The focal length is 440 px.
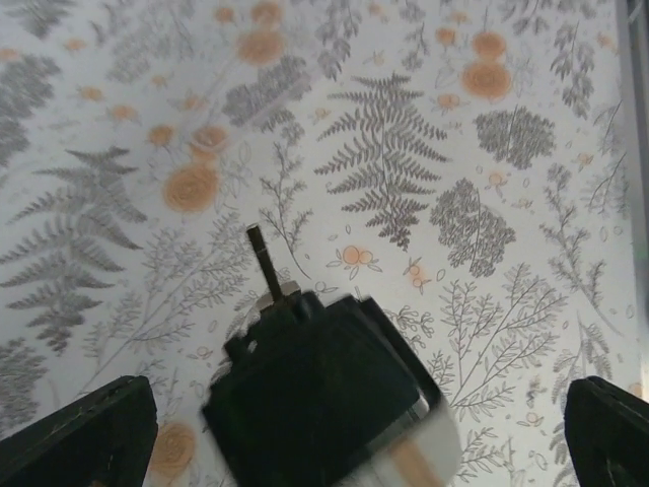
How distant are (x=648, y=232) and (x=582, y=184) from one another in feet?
0.181

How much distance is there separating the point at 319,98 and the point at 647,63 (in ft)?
0.927

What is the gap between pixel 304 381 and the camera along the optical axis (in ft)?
0.262

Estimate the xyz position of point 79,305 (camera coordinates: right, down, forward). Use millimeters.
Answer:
(-160, 41, 296)

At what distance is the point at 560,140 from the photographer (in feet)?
1.071

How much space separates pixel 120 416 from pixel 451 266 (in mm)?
241

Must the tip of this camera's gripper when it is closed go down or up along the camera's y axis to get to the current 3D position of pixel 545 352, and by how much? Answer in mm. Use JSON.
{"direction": "down", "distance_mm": 34}

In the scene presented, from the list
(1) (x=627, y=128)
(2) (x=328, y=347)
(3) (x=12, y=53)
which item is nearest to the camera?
(2) (x=328, y=347)

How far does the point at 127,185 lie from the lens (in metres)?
0.332

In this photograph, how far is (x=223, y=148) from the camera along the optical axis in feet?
1.119

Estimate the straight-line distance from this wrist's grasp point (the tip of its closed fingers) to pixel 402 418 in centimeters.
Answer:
2.1

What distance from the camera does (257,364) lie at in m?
0.083

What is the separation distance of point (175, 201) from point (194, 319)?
0.090 m

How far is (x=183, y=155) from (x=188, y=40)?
0.123 metres

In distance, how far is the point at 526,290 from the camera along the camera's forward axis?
11.07 inches

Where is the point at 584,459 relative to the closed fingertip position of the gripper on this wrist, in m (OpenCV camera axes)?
(0.044, 0.009, -0.011)

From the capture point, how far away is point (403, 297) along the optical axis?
285mm

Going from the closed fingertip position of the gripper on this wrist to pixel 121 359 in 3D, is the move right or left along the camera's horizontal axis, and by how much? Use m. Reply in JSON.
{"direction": "left", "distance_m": 0.134}

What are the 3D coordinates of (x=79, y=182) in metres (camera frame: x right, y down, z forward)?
(-0.182, -0.046, 0.336)

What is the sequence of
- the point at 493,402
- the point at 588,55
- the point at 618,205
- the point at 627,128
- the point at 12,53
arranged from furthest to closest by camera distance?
the point at 12,53 → the point at 588,55 → the point at 627,128 → the point at 618,205 → the point at 493,402

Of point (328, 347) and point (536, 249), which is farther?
point (536, 249)

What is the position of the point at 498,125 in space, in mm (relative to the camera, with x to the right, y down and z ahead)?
(137, -93, 336)

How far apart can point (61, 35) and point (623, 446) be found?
48.8 cm

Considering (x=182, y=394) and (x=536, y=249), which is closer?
(x=182, y=394)

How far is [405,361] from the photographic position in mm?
81

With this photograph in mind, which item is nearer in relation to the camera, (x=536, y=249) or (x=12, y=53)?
(x=536, y=249)

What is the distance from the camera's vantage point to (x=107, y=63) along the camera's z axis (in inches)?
15.11
